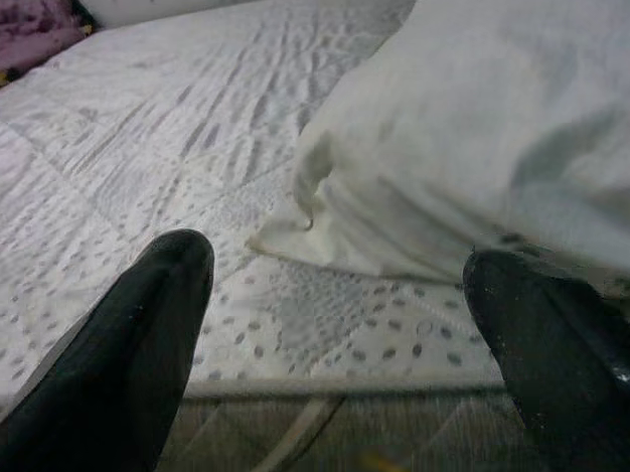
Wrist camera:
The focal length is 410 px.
> Distance of point 568,381 from the lens in cm? Reply in plain English.
Its depth is about 6.6 centimetres.
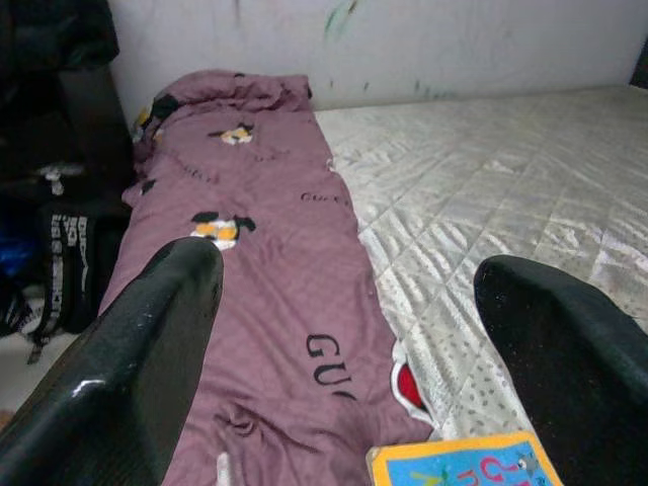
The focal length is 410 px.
> Distance of point 99,184 from the lens in cm? Reply in plain English.
Its depth is about 104.1 centimetres.
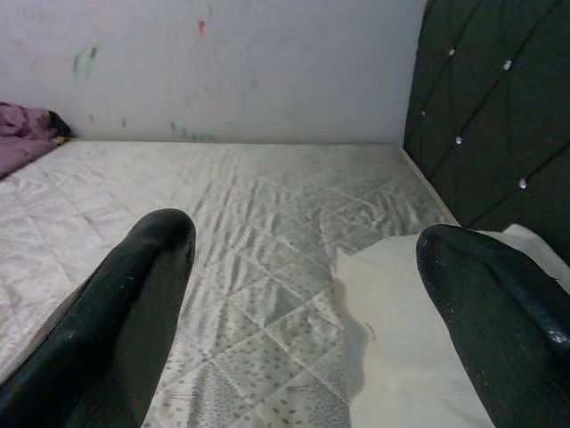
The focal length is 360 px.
> Distance of point 461,66 from the lens in cm? Reply in plain English.
Its depth is about 83.6 centimetres.
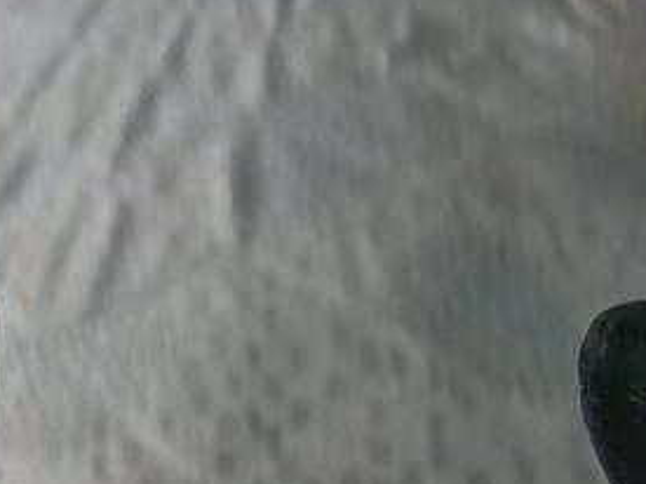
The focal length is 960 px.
> Distance of point 323,428 from the lens in cm? Reply in plain English.
Its depth is about 31.2 centimetres.
